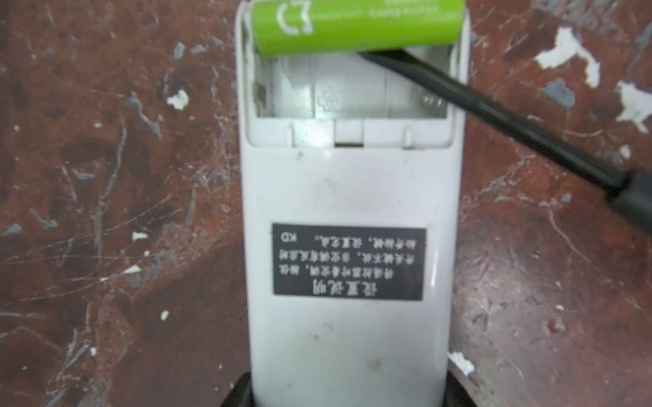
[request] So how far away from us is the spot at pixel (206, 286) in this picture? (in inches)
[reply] 4.0 inches, roughly.
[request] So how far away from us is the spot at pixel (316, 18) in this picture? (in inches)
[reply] 2.6 inches, roughly.
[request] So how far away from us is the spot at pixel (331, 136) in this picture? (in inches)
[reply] 2.9 inches, roughly.
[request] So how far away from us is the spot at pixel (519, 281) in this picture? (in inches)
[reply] 3.3 inches, roughly.
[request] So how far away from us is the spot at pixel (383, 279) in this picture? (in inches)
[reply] 2.8 inches, roughly.
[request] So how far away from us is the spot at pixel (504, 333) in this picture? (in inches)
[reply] 3.4 inches, roughly.
